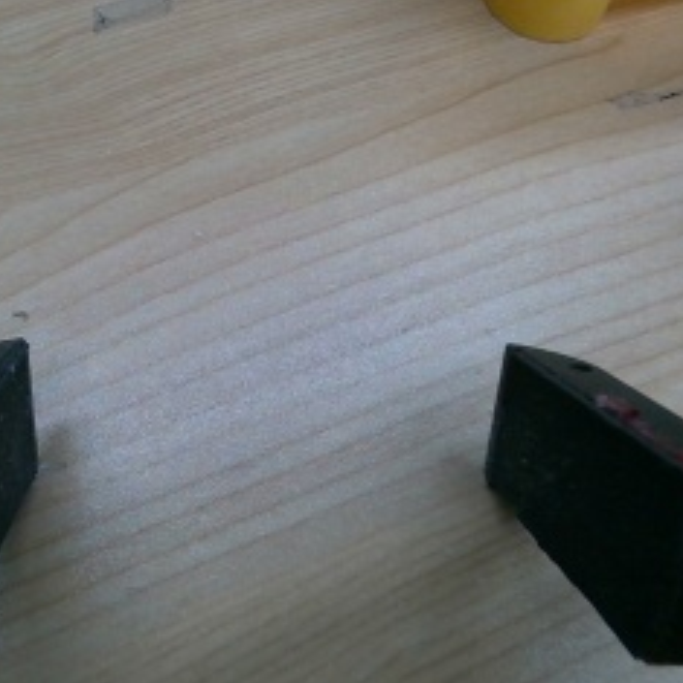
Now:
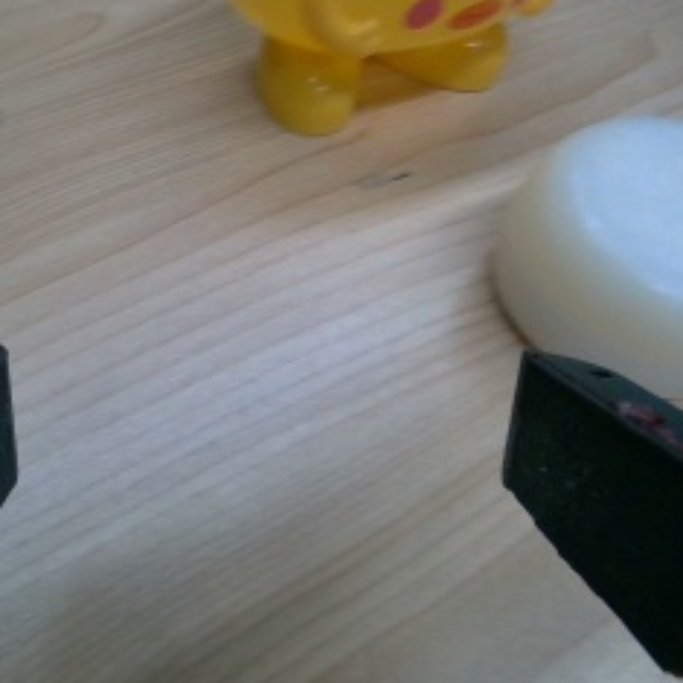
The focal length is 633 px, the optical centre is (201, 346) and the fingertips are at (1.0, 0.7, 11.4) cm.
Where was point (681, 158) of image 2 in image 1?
out of view
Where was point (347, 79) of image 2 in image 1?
out of view
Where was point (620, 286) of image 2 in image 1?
out of view
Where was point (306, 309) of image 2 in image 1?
[556, 250]
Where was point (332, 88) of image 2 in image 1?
out of view
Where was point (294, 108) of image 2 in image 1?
[530, 7]
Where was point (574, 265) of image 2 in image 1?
out of view
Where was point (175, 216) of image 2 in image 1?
[383, 126]
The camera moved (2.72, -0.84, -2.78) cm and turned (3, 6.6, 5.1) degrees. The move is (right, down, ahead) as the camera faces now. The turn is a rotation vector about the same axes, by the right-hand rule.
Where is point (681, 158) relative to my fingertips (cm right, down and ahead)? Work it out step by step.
In image 1: out of view, so can't triangulate
Depth by eye: about 14.3 cm
Right of the camera: about 11.0 cm
Down from the camera: about -4.3 cm
Offset = (right, down, depth) - fingertips = (11.0, -4.3, 14.3) - (1.0, 0.7, 11.4) = (10.0, -5.0, 2.9) cm
Would closing now pinch that exact spot? no
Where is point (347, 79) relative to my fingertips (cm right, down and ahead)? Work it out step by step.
In image 1: out of view, so can't triangulate
Depth by eye: about 18.8 cm
Right of the camera = (x - centre x) * depth / focal length = (347 - 201) * 18.8 / 633 = 4.3 cm
Down from the camera = (y - centre y) * depth / focal length = (79 - 346) * 18.8 / 633 = -7.9 cm
Offset = (right, down, depth) - fingertips = (4.3, -7.9, 18.8) - (1.0, 0.7, 11.4) = (3.3, -8.6, 7.4) cm
Would closing now pinch that exact spot? no
